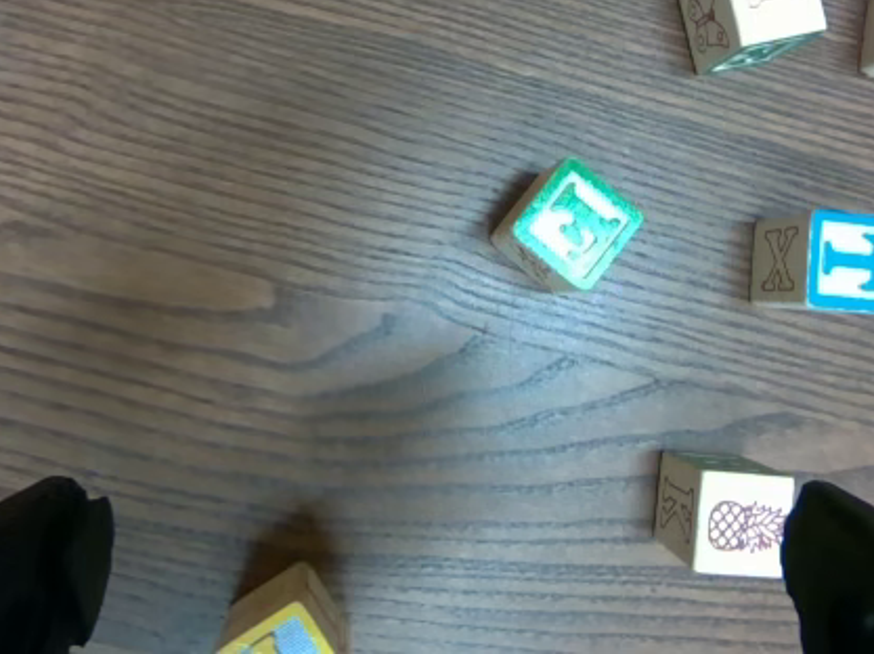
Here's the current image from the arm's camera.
Quick one: fingertip distance to the green-faced cube at pixel (569, 227)?
1) 4.9 in
2) 3.4 in
3) 2.3 in

1

How far left/right must the TCP travel to sit in line with the blue-faced cube at pixel (824, 252)?
1) left: 4.9 in
2) right: 4.9 in

2

What is the remaining forward travel for the fingers to reach the blue-faced cube at pixel (824, 252)?
1) 10.4 in
2) 49.0 in
3) 22.5 in
4) 4.8 in

4

